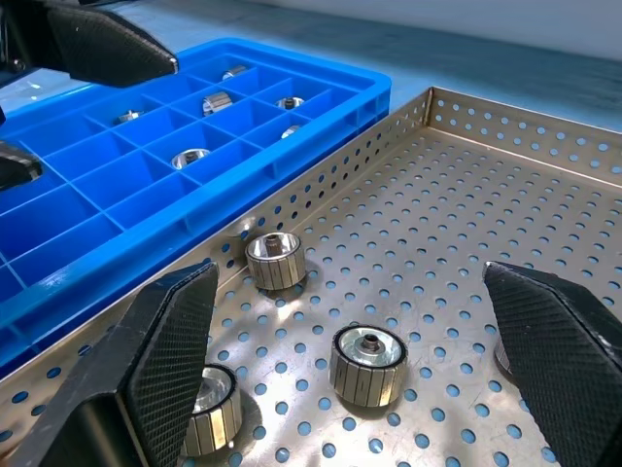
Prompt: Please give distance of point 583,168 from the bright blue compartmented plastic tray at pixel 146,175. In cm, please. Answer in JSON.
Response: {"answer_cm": 35.4}

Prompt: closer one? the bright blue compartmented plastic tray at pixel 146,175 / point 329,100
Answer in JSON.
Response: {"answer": "bright blue compartmented plastic tray at pixel 146,175"}

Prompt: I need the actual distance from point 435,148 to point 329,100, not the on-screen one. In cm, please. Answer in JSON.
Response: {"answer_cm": 11.0}

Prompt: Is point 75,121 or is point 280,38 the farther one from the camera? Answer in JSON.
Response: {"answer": "point 280,38"}

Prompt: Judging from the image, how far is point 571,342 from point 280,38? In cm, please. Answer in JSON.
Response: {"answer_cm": 64.9}

